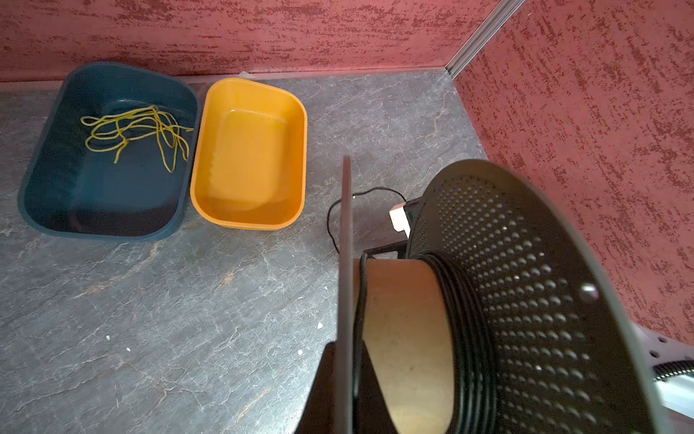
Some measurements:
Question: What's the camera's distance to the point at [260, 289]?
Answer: The depth is 405mm.

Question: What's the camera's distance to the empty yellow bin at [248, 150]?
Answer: The depth is 457mm.

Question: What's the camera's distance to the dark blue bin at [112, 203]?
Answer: The depth is 361mm.

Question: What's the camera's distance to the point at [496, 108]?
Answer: The depth is 707mm.

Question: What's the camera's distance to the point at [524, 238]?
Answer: The depth is 96mm.

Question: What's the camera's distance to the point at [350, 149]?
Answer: The depth is 543mm.

